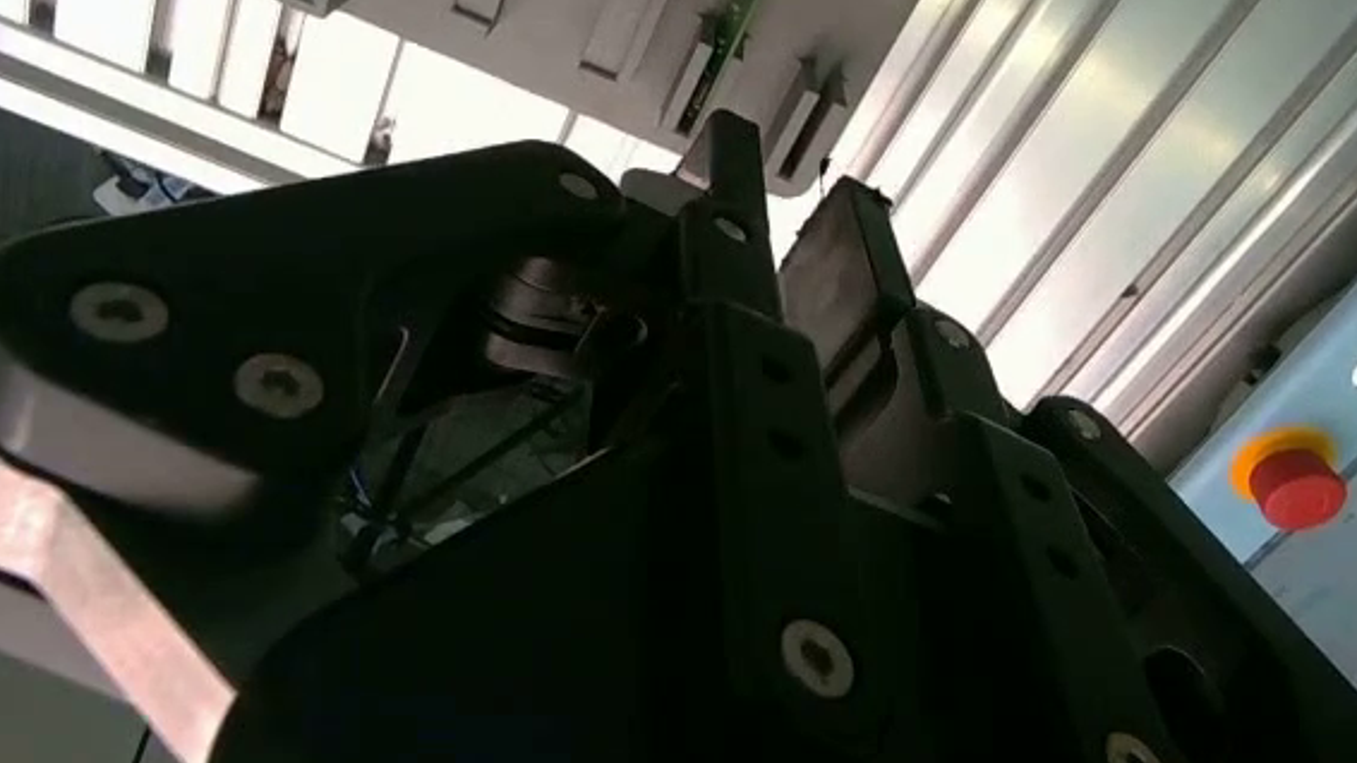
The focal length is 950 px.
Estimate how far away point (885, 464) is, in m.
0.11
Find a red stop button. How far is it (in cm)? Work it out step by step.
Pixel: (1295, 488)
Edge pixels: (1278, 453), (1318, 524)
Apparent span = √((1318 - 1278)² + (524 - 453)²) = 81 px
Physical span ≈ 2.9 cm
Distance from the camera = focal length × physical span / apparent span = 950 × 2.9 / 81 = 34.0 cm
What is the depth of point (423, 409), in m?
0.10
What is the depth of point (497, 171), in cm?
10.7
